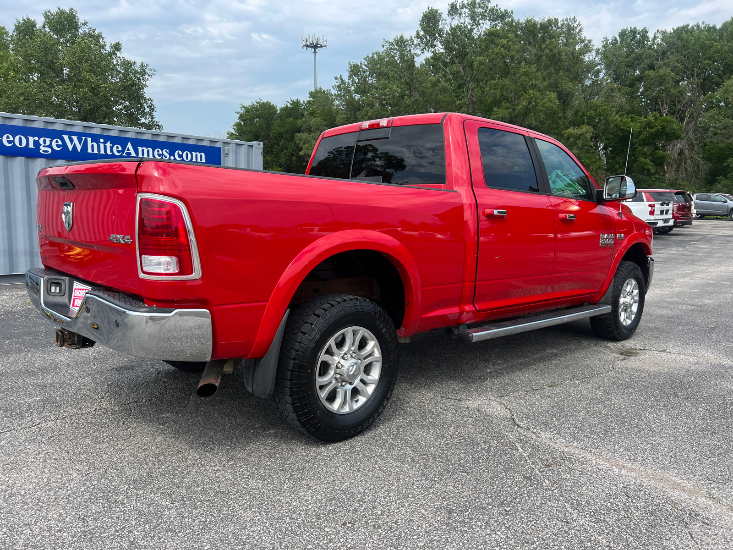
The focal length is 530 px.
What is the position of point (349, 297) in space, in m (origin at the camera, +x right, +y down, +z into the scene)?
(-0.10, 0.13, 3.00)

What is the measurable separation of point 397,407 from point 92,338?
6.18ft

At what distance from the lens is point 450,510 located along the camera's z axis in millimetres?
2338

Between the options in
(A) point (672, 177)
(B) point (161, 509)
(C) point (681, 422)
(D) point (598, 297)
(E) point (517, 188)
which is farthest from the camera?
(A) point (672, 177)

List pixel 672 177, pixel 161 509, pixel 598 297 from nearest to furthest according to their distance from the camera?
1. pixel 161 509
2. pixel 598 297
3. pixel 672 177

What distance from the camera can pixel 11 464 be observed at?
267cm

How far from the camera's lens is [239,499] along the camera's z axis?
2.40m

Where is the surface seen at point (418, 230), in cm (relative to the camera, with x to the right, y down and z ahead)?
(32, -27, 322)

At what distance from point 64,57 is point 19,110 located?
5006 millimetres

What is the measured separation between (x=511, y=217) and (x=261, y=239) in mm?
2007

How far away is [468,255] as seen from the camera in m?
3.53

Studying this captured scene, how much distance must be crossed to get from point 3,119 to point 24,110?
3232cm

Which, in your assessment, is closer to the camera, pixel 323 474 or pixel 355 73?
pixel 323 474

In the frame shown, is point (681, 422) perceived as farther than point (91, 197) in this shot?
Yes

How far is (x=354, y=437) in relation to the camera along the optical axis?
306 cm

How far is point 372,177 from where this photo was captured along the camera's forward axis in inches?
159

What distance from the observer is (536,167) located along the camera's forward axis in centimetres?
427

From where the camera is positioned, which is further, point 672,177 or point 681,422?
point 672,177

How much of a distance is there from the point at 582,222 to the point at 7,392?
4588 mm

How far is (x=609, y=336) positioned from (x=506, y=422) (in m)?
2.51

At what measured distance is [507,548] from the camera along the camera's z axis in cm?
209

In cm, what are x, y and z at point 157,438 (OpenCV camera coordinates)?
(-118, 93, 300)

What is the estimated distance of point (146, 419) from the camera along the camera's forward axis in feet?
10.7
